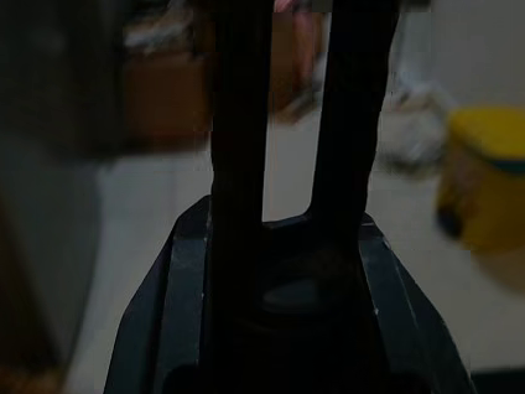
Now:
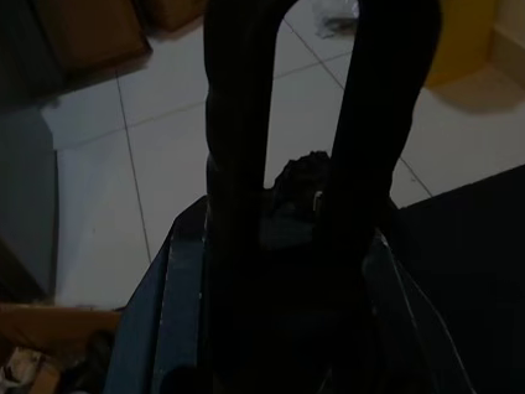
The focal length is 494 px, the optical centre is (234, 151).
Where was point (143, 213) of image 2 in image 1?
hidden
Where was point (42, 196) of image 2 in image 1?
[86, 269]
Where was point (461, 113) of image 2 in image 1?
[500, 288]
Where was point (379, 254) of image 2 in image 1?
on the gripper
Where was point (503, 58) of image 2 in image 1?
out of view
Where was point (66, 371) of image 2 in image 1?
out of view
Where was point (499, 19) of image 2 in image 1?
out of view
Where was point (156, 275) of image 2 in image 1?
on the gripper
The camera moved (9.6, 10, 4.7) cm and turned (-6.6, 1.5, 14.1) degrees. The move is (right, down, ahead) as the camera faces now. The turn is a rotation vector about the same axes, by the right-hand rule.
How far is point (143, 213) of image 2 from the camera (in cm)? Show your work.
Match in image 1: hidden, so can't triangulate
Depth ≈ 93.4 cm
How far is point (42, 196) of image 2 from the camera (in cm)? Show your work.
Match in image 1: (86, 269)
Lens distortion: small
Without the rotation = (86, 269) rotated by (6.6, -1.5, -14.1) degrees = (102, 245)
Disparity in x = 102 - 42 = 60 px
Pixels from centre = 102 - 234 = -132 px
Depth = (focal length × move right - pixels from centre × move ahead) / disparity = (494 × 9.6 - (-132) × 4.7) / 60 = (4742.4 - (-620.4)) / 60 = 5362.8 / 60 = 89.4 cm
